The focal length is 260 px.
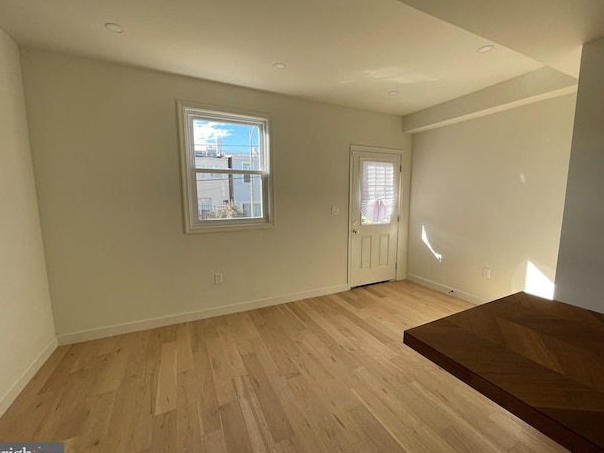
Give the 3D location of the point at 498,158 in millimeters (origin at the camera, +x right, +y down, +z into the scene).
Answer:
(2245, -776, 2921)

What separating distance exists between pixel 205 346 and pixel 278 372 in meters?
0.78

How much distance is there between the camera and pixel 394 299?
11.1 ft

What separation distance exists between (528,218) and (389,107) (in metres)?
2.07

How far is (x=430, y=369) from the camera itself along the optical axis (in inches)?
78.8

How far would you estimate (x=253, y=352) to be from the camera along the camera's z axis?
88.9 inches

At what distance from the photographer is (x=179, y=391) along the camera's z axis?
1.82 meters

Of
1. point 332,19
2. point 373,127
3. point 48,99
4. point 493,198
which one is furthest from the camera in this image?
point 373,127

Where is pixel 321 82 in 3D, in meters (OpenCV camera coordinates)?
(0.20, -1.48, 2.66)

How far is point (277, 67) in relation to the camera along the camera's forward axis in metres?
2.36

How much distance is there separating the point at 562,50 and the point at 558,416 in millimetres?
2382

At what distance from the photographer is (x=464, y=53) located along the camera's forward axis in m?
2.09

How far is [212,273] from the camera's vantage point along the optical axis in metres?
2.89

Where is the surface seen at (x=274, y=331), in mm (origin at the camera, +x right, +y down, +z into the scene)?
(-273, 1055, 2598)

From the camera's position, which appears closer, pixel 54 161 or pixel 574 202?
pixel 574 202

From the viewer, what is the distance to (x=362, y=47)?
201 cm

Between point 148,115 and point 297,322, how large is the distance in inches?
99.4

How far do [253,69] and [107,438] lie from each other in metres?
2.87

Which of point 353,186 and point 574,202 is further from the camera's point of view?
point 353,186

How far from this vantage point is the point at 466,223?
328 cm

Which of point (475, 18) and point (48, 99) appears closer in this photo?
point (475, 18)

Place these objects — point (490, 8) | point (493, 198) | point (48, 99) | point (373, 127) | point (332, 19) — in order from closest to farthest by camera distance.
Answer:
point (490, 8), point (332, 19), point (48, 99), point (493, 198), point (373, 127)

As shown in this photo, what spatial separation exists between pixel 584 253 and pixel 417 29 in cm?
190
